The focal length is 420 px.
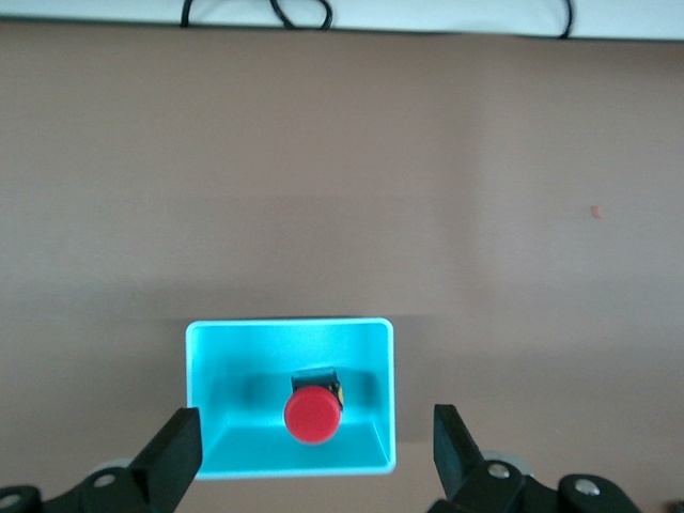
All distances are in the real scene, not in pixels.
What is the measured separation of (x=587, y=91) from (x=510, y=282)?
0.19m

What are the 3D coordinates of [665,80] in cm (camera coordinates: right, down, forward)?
(29.1, -16.4, 37.4)

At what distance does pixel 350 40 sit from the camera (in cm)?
36.5

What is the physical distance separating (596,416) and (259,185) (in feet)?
1.18

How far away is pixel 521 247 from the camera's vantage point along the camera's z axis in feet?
1.20

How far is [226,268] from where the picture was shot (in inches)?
14.01

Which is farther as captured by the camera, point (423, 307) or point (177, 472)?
point (423, 307)

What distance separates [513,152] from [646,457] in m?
0.30

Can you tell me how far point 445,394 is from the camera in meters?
0.36

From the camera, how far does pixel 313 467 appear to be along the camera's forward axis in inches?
11.49

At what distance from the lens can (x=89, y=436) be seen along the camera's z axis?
0.35 meters

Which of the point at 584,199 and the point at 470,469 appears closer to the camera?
the point at 470,469

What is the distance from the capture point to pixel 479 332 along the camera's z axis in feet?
1.19

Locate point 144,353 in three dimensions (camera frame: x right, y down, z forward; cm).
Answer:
(-17.1, 7.9, 35.2)

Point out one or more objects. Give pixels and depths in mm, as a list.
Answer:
- cyan box (214,369): 333 mm
- red button (311,415): 277 mm

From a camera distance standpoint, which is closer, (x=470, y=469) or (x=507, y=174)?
(x=470, y=469)

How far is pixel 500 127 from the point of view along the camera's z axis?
36.8 cm

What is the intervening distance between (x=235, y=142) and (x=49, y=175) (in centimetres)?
16.2
